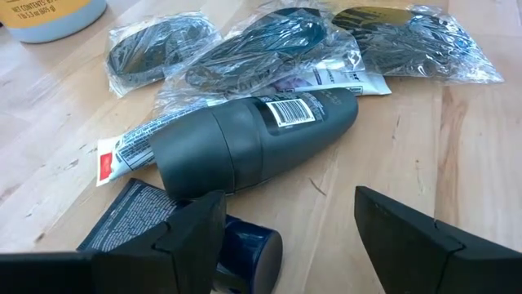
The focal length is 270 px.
Q: If you resized a life-size image of the barcode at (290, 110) to match the actual dimensions of the dark-grey oval plastic bottle at (245, 139), would you be enlarging it?
A: yes
Q: Which would you need a bigger bag to carry, the dark-grey oval plastic bottle at (245, 139) or the barcode?
A: the dark-grey oval plastic bottle
